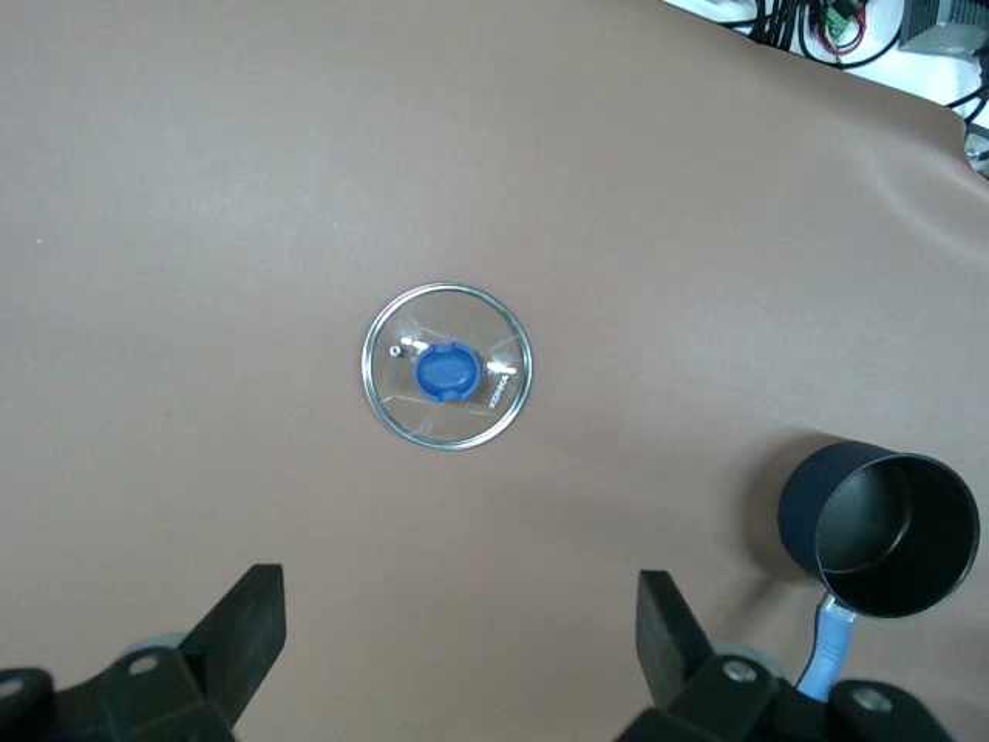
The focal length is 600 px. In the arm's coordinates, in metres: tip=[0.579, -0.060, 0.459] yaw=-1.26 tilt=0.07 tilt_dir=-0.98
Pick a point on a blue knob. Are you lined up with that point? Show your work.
Blue knob: at (448, 370)
Going straight down, the gripper lands at: (458, 408)
Gap right in the picture ≈ -0.008 m
Gap up in the picture ≈ 0.044 m
Picture right, in the arm's axes = (cos(yaw), sin(yaw)) = (cos(-1.26), sin(-1.26)) = (0.306, -0.952)
Picture up, in the arm's axes = (-sin(yaw), cos(yaw)) = (0.952, 0.306)
Move = gap right * picture right + gap up * picture up = -0.008 * (0.306, -0.952) + 0.044 * (0.952, 0.306) = (0.039, 0.021) m
Goal = tip + move = (0.579, -0.060) + (0.039, 0.021) = (0.618, -0.039) m
Distance to move = sqrt(0.039^2 + 0.021^2) = 0.044 m
Lined up (within 0.02 m)? 0.044 >= 0.02, so no
